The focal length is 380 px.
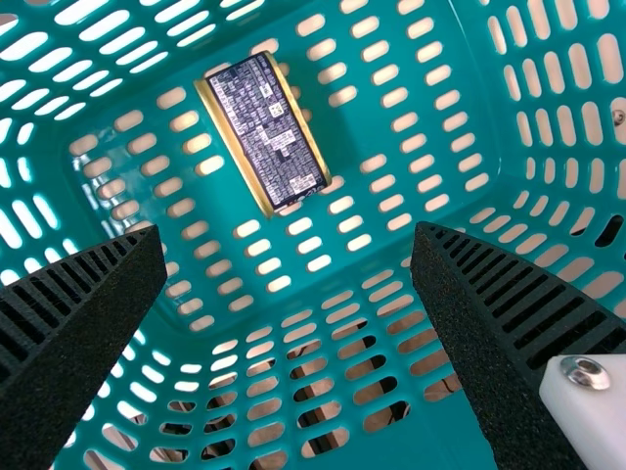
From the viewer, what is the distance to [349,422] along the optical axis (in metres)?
0.192

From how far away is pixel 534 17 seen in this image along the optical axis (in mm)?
223

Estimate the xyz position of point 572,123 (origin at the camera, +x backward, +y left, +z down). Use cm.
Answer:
(-23.5, -16.2, -6.5)

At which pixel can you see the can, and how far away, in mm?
[269,131], 233 mm

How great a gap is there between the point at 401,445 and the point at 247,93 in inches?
7.97

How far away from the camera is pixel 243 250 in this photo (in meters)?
0.304

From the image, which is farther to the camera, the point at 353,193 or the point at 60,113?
the point at 353,193

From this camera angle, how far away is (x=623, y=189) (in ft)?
0.708

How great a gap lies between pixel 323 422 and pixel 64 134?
0.256 m

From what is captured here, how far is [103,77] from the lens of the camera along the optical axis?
22.6 cm

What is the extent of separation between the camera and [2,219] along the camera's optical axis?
0.222 m

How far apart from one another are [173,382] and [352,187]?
19.6 cm

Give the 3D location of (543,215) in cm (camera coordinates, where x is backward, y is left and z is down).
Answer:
(-25.6, -15.6, -0.9)

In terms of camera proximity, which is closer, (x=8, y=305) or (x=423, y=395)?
(x=8, y=305)

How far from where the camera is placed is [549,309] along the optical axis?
0.081 meters

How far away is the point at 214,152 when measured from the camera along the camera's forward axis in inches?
11.14

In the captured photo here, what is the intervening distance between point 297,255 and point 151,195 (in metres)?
0.121

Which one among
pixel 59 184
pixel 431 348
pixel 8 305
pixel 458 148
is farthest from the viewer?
pixel 458 148
